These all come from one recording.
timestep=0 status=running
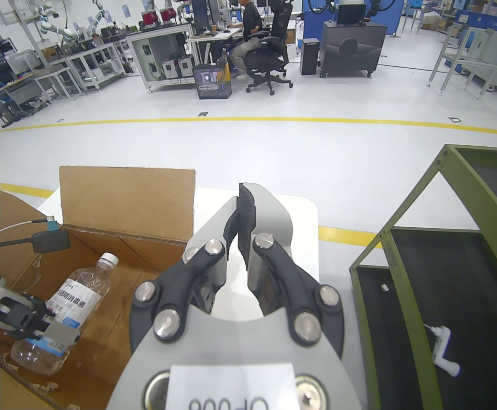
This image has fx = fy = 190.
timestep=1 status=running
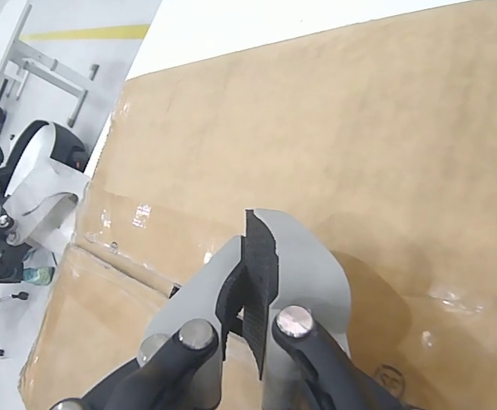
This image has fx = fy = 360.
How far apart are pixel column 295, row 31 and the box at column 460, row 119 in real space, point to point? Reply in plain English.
It comes to 1.2 feet.
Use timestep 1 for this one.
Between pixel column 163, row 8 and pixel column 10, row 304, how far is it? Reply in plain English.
8.4 feet
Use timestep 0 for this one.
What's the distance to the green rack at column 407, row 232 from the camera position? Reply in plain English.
Maybe 1.9 feet.
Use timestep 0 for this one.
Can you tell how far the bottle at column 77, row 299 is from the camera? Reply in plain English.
The bottle at column 77, row 299 sits about 0.8 feet away.
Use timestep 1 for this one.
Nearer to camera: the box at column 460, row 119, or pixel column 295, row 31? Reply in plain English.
the box at column 460, row 119
